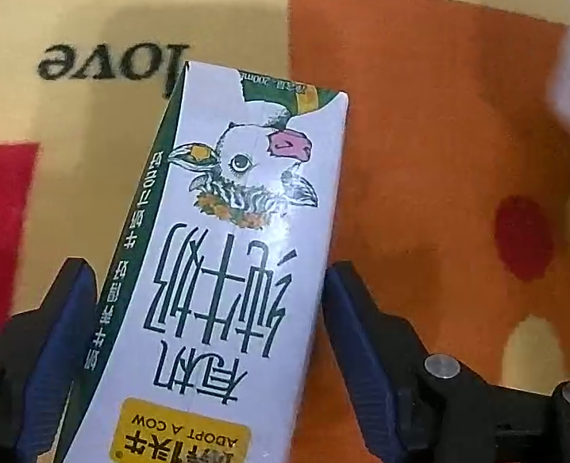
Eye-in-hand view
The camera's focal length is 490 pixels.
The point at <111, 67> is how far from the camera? About 16.0 cm
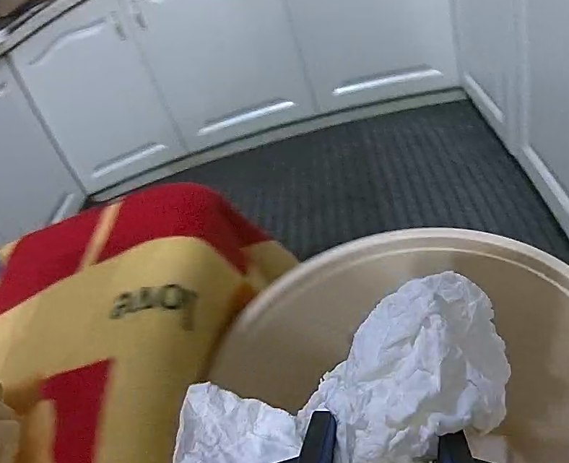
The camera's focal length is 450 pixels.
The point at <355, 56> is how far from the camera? About 128.8 cm
